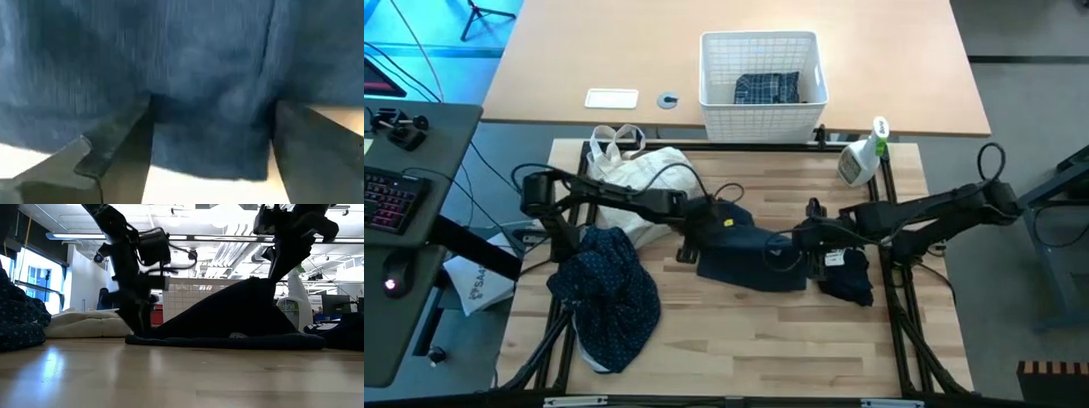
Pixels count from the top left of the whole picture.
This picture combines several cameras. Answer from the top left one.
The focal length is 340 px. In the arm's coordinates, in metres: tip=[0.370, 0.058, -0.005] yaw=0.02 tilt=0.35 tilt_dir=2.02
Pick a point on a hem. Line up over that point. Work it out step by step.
Hem: pixel (208, 145)
Spot straight below the gripper: (216, 112)
Error right in the image ≈ -0.002 m
Error up in the image ≈ -0.011 m
Image right, in the arm's axes = (cos(yaw), sin(yaw)) = (cos(0.02), sin(0.02)) = (1.000, 0.020)
Image up, in the arm's axes = (-sin(yaw), cos(yaw)) = (-0.020, 1.000)
Move = error right · image right + error up · image up = -0.002 · (1.000, 0.020) + (-0.011) · (-0.020, 1.000) = (-0.002, -0.011) m
Goal = tip + move = (0.370, 0.058) + (-0.002, -0.011) = (0.368, 0.047) m
Length of the move = √((-0.002)² + (-0.011)²) = 0.011 m
Lined up to begin with (within 0.02 m)? 0.011 < 0.02, so yes
